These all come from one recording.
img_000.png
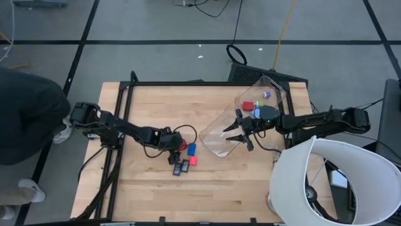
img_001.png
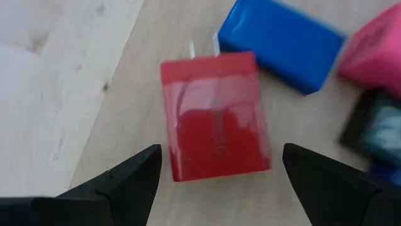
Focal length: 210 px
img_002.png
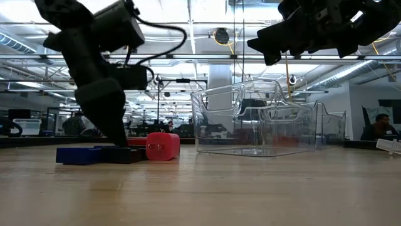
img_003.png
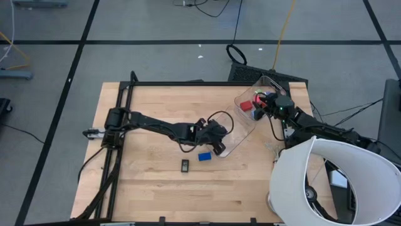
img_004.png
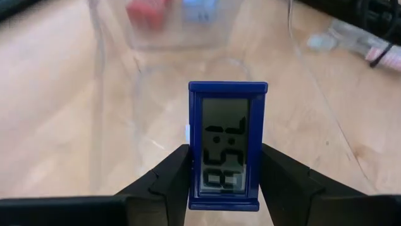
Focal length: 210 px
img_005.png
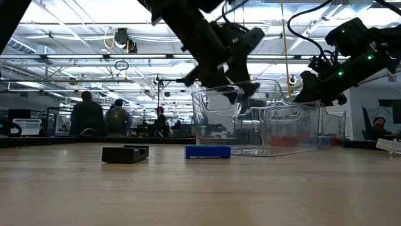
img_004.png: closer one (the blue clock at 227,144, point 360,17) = blue clock at 227,144
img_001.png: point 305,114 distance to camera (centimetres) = 12.5
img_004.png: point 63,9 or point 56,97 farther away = point 63,9
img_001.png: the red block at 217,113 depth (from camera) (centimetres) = 9.8
